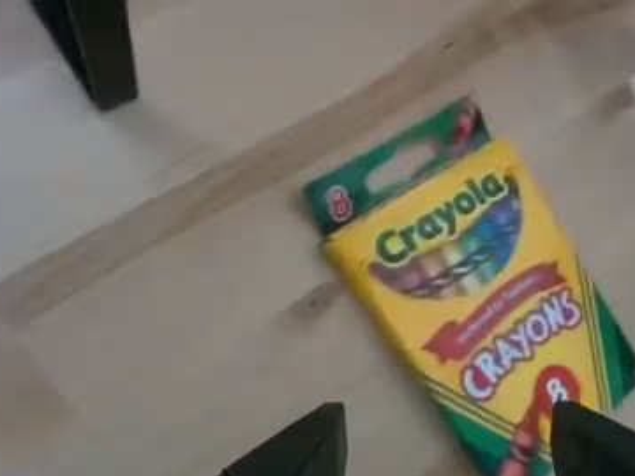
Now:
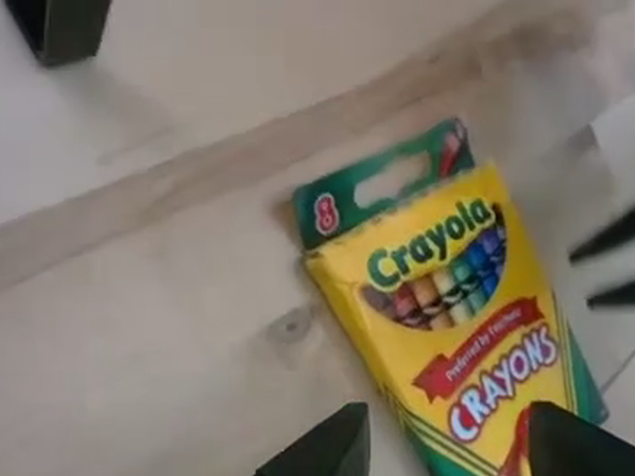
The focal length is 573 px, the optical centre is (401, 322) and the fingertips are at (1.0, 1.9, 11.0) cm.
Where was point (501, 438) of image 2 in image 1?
[519, 396]
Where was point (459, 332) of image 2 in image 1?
[470, 300]
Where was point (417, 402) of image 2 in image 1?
[428, 365]
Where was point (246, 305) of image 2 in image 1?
[271, 288]
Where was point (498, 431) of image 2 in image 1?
[515, 390]
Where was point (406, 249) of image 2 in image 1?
[414, 228]
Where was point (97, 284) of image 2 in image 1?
[151, 278]
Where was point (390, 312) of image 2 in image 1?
[398, 286]
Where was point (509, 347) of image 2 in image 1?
[525, 311]
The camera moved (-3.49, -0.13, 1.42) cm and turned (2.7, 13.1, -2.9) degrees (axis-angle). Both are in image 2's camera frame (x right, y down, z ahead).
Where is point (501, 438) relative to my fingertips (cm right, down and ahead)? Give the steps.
Same point in image 1: (519, 396)
Lens distortion: small
With the camera's turn undone = (519, 396) rotated by (-2.7, -13.1, 2.9) degrees = (382, 425)
Disparity in x = 382 − 501 = -119 px
Pixels from centre = 382 − 401 = -19 px
Depth = (focal length × move right − pixels from centre × move ahead) ÷ disparity = (573 × (-3.49) − (-19) × 1.42) ÷ (-119) = (-1999.77 − (-26.98)) ÷ (-119) = -1972.79 ÷ (-119) = 16.6 cm
Right of the camera = (x − centre x) × depth ÷ focal length = (501 − 401) × 16.6 ÷ 573 = 2.9 cm
Down from the camera = (y − centre y) × depth ÷ focal length = (438 − 322) × 16.6 ÷ 573 = 3.4 cm
From the fingertips = (right, down, depth) − fingertips = (2.9, 3.4, 16.6) − (1.0, 1.9, 11.0) = (1.9, 1.5, 5.6) cm
Would closing now pinch that exact spot? no
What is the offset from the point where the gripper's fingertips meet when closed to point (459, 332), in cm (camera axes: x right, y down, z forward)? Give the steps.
Same point in image 1: (470, 300)
Lens distortion: small
With the camera's turn undone = (470, 300) rotated by (-2.7, -13.1, 2.9) degrees = (339, 327)
Disparity in x = 339 − 459 = -120 px
Pixels from centre = 339 − 401 = -62 px
Depth = (focal length × move right − pixels from centre × move ahead) ÷ disparity = (573 × (-3.49) − (-62) × 1.42) ÷ (-120) = (-1999.77 − (-88.04)) ÷ (-120) = -1911.73 ÷ (-120) = 15.9 cm
Right of the camera = (x − centre x) × depth ÷ focal length = (459 − 401) × 15.9 ÷ 573 = 1.6 cm
Down from the camera = (y − centre y) × depth ÷ focal length = (332 − 322) × 15.9 ÷ 573 = 0.3 cm
From the fingertips = (right, down, depth) − fingertips = (1.6, 0.3, 15.9) − (1.0, 1.9, 11.0) = (0.6, -1.6, 4.9) cm
Would closing now pinch that exact spot? no
